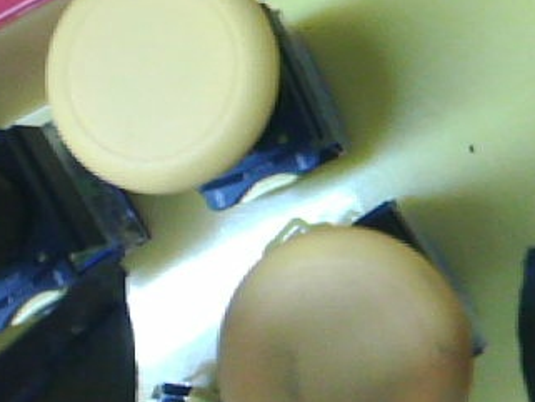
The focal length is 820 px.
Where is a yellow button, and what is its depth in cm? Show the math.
Position in the image: (164, 57)
Endpoints: (47, 75), (279, 75)
Size in the image = 279 − 47 = 232 px
Real size ≈ 3.8 cm
Depth = focal length × real size ÷ size in the image = 820 × 3.8 ÷ 232 = 13.4 cm
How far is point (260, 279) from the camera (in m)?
0.125
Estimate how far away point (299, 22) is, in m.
0.208
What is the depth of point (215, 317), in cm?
20.1
